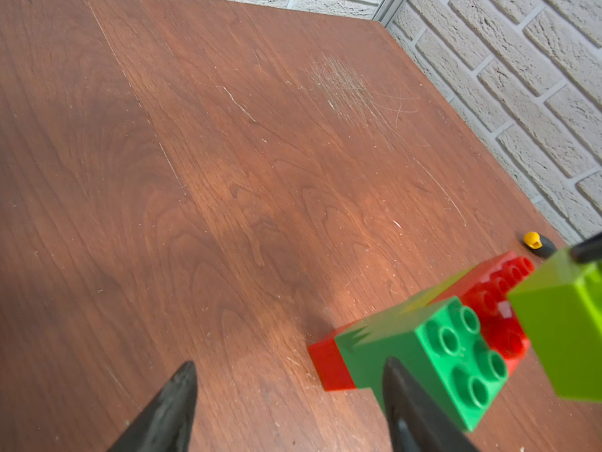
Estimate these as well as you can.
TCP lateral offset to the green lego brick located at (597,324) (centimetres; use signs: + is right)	9.4
